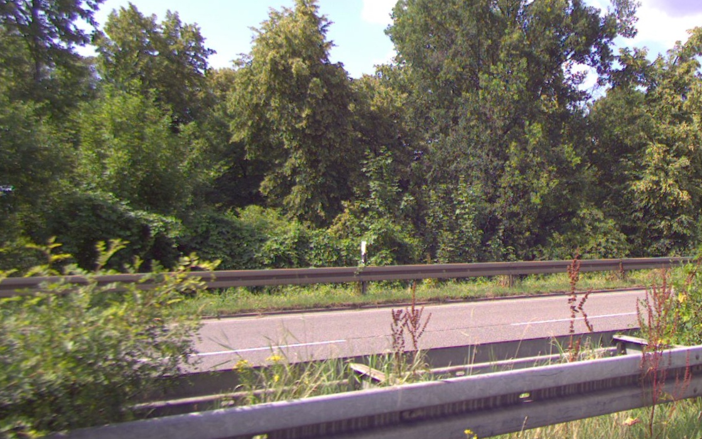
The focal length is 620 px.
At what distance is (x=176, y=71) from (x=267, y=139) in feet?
53.9

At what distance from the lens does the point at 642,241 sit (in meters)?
27.8

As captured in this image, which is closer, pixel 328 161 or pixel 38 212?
pixel 38 212

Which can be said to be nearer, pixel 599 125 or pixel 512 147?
pixel 512 147

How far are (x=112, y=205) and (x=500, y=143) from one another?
19.0 m

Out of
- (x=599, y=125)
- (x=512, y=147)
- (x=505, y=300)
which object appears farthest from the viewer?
(x=599, y=125)

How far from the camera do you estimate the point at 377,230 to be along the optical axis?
18.4 m

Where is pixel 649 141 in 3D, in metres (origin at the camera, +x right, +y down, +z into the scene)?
(14.11, -3.57, 27.52)

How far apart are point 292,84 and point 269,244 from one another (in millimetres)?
13135

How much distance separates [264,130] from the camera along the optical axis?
3078 centimetres

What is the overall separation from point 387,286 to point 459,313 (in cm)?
305

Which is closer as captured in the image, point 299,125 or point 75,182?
point 75,182

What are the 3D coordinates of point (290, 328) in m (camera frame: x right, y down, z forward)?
(-0.89, 1.60, 9.71)

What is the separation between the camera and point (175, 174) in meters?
17.9

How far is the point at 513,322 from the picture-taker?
962cm

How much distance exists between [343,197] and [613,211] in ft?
44.2

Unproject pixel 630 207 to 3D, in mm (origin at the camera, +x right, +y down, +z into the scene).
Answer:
(13563, -545, 28389)

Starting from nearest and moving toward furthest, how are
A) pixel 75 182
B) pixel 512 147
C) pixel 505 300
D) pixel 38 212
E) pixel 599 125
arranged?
pixel 505 300, pixel 38 212, pixel 75 182, pixel 512 147, pixel 599 125

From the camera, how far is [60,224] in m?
14.9

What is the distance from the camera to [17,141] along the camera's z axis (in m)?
14.0

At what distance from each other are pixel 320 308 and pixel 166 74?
33.7 meters

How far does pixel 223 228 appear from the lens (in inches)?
678

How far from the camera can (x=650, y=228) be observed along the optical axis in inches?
1094
